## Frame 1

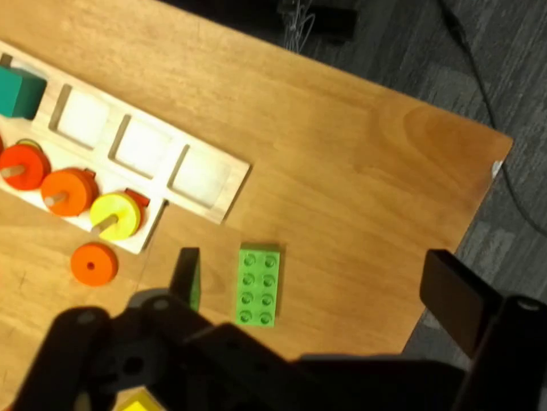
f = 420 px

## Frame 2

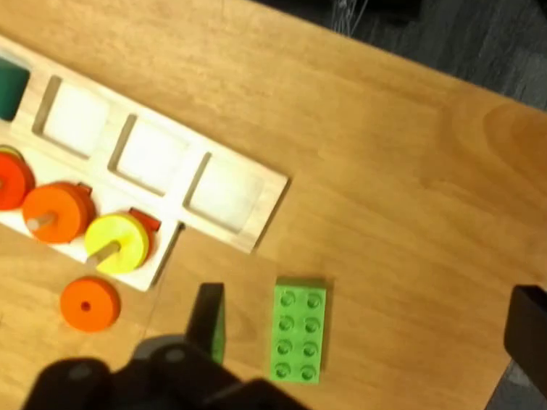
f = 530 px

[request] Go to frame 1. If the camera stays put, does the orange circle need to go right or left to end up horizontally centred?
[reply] right
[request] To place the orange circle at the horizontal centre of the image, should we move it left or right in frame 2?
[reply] right
